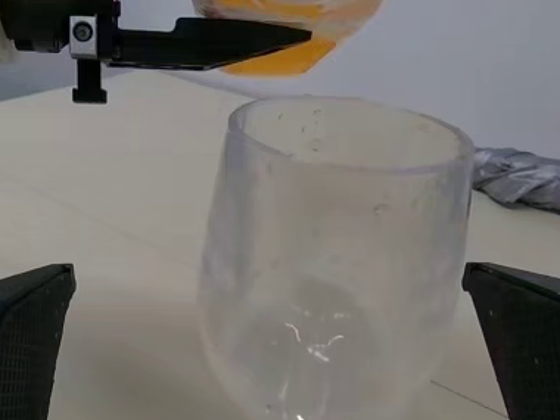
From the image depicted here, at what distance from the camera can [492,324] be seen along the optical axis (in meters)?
0.10

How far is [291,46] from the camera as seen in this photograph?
8.21 inches

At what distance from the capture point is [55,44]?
19.9 centimetres

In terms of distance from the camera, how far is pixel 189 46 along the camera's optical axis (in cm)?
20.3

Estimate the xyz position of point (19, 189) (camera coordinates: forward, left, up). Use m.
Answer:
(0.503, 0.233, 0.019)

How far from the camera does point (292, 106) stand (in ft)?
0.54

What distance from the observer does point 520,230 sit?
0.51 m

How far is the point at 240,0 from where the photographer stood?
0.19m

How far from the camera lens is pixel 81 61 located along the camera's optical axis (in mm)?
212

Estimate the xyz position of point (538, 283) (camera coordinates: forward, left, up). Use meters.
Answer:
(0.090, -0.038, -0.011)

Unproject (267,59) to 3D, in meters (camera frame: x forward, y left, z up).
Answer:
(0.216, 0.005, 0.055)

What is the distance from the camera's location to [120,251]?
42.2 centimetres
